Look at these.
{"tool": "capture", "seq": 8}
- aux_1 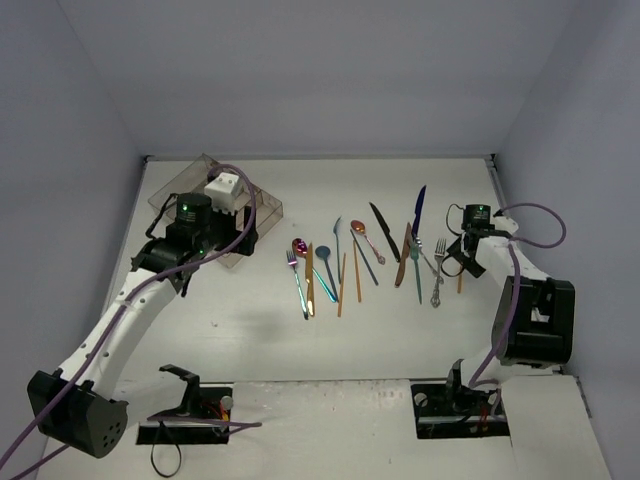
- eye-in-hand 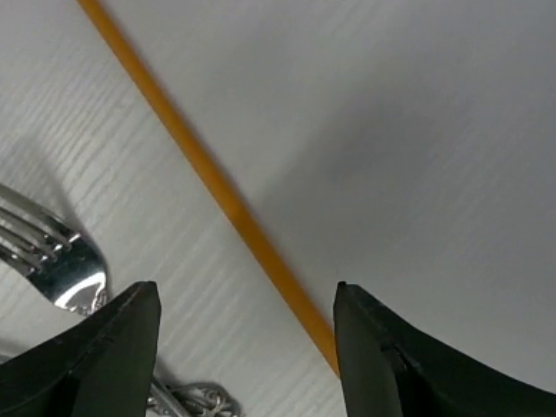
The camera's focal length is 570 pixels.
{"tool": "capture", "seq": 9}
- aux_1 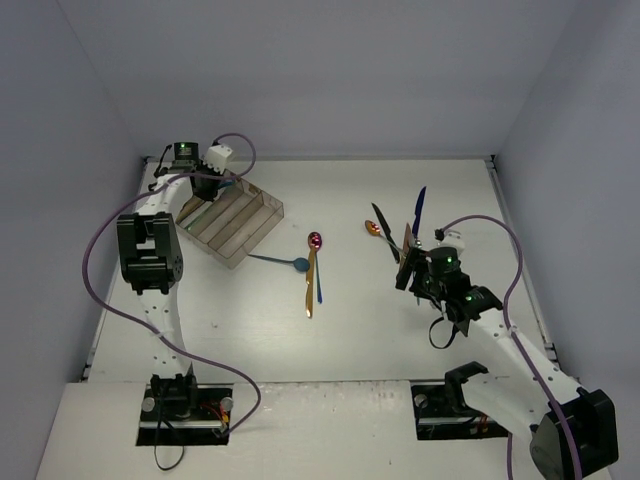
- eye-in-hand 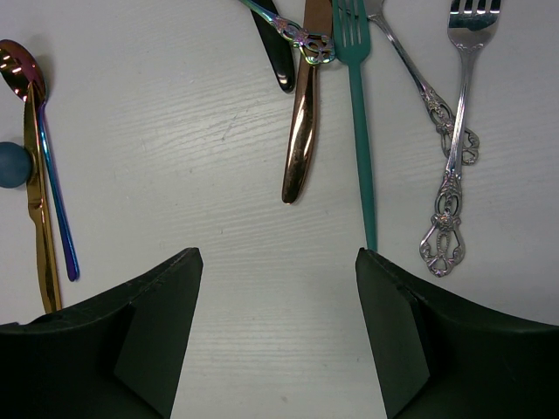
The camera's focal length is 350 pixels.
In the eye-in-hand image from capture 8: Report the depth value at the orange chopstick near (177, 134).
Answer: 175 mm
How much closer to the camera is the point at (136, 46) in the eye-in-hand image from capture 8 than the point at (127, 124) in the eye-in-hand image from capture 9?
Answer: 105 mm
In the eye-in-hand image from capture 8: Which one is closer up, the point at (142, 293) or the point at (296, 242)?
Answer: the point at (142, 293)
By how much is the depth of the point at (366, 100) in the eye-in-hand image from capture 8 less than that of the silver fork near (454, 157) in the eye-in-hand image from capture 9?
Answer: 32 mm
